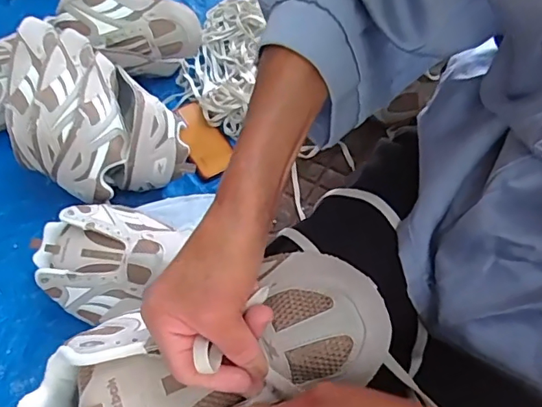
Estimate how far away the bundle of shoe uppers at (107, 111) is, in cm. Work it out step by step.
Opposite edges: (17, 28), (187, 170)
True size ≈ 34.3 cm
Size in the image = √((187 - 17)² + (170 - 28)²) = 222 px
Focal length ≈ 500 px
Distance = focal length × true size / size in the image = 500 × 34.3 / 222 = 77.3 cm
